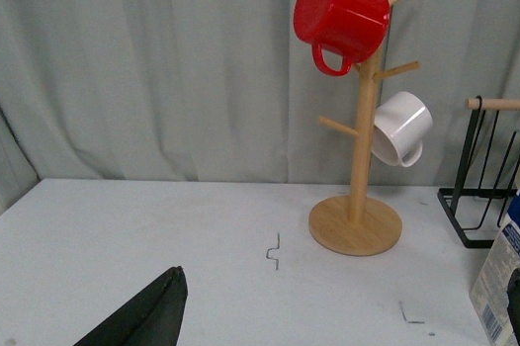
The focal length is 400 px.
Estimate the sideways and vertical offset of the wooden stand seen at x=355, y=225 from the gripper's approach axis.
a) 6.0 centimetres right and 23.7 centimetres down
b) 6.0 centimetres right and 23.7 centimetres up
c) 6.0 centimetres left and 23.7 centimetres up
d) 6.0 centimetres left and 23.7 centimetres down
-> a) 6.0 centimetres right and 23.7 centimetres down
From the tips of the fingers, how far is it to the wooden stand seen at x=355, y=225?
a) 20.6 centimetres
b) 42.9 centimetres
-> b) 42.9 centimetres
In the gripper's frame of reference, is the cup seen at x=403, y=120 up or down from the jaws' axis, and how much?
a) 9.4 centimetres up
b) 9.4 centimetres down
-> b) 9.4 centimetres down
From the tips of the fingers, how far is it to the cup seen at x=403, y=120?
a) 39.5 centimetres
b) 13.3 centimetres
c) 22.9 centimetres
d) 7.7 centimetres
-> a) 39.5 centimetres
